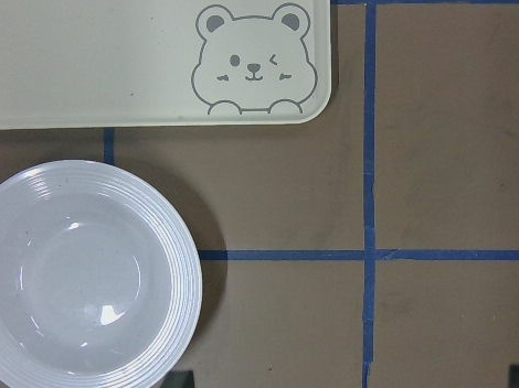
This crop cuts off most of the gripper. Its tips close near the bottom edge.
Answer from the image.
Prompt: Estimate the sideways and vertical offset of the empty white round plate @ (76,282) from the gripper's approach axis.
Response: Move the gripper 9.2 inches left and 2.2 inches down.

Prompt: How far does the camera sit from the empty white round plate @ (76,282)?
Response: Roughly 19.0 inches.

